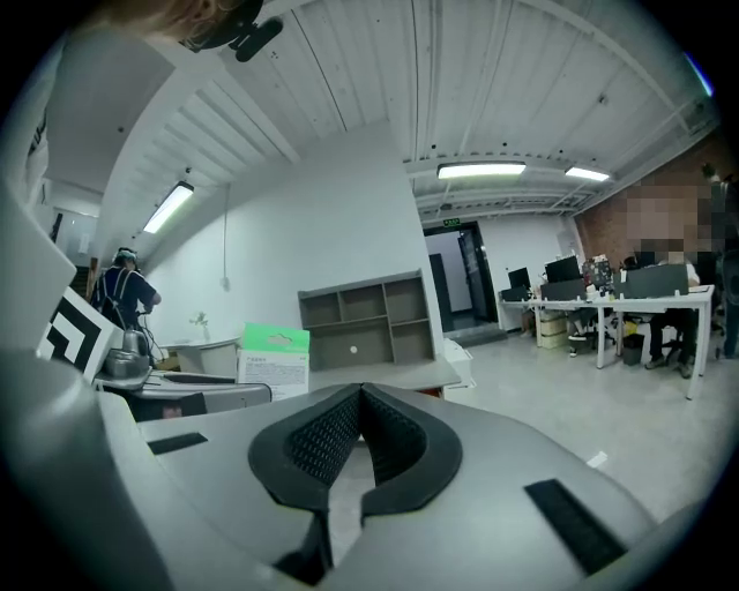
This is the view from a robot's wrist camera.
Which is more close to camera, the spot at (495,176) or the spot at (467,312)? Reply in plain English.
It looks like the spot at (495,176) is nearer.

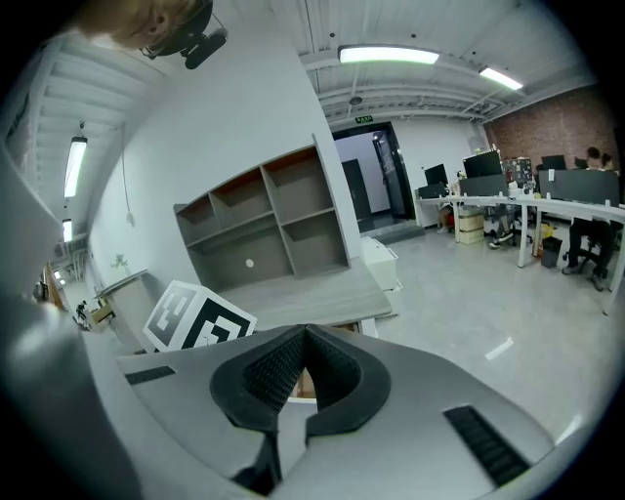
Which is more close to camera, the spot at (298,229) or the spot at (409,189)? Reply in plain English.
It looks like the spot at (298,229) is nearer.

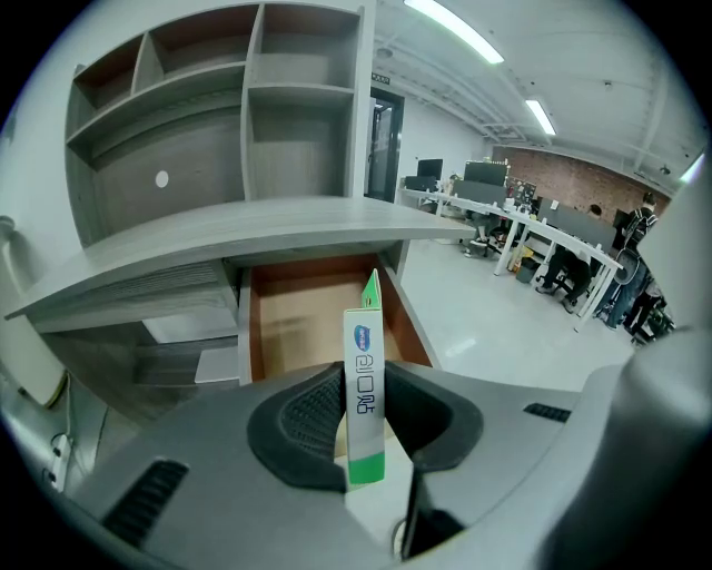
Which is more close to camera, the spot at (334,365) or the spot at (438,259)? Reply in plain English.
It looks like the spot at (334,365) is nearer.

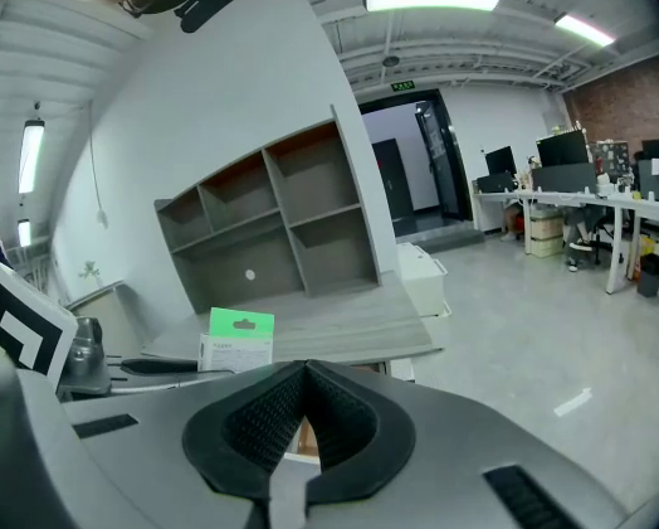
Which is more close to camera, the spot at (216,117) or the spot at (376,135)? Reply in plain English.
It looks like the spot at (216,117) is nearer.

